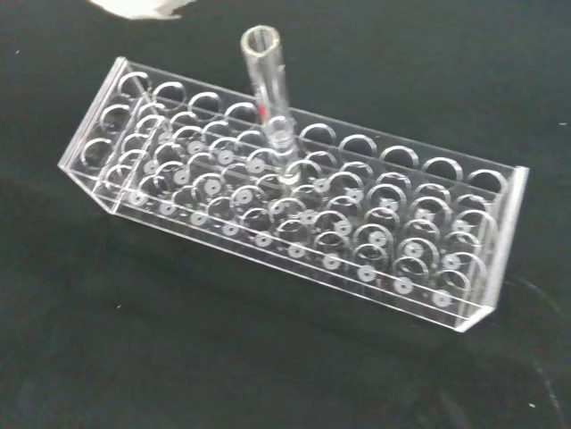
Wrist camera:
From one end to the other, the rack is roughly 24.9 cm.
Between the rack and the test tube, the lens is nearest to the test tube.
